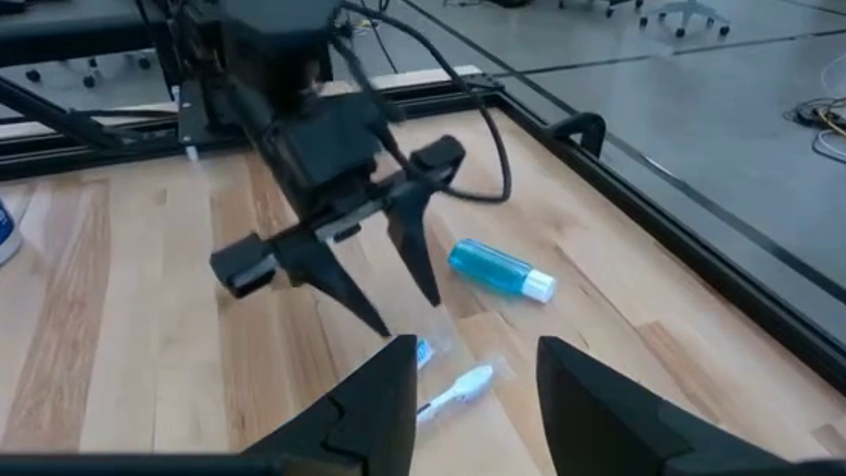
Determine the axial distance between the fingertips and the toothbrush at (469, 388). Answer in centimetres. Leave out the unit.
18
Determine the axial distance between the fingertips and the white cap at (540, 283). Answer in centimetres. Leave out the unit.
28
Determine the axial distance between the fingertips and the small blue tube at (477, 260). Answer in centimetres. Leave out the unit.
31
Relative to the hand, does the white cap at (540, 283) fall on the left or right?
right
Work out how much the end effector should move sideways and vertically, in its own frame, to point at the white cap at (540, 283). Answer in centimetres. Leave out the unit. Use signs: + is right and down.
8, 9
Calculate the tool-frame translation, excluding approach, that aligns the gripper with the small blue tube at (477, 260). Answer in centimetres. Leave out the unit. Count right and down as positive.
3, 8
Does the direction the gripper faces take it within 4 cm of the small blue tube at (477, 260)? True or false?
false
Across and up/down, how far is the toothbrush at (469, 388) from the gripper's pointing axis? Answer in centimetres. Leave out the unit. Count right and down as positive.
1, 13
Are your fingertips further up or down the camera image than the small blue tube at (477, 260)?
down
